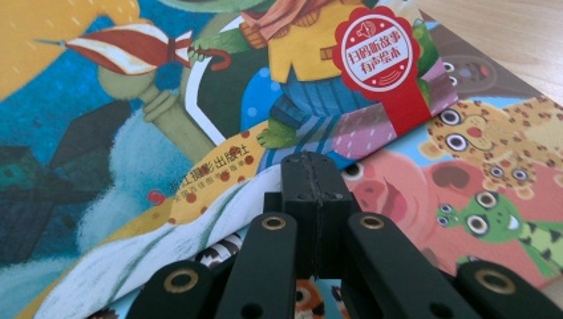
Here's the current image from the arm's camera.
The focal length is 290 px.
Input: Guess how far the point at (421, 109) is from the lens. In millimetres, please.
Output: Estimated at 123 mm.
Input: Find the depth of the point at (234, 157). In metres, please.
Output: Approximately 0.116 m.
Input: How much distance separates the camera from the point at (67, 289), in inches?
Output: The point at (67, 289) sits about 4.0 in away.
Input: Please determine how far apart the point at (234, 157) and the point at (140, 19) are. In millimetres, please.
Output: Around 63 mm.
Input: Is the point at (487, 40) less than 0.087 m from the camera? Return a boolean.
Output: false
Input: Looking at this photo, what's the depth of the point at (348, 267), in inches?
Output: It's about 2.8 in away.
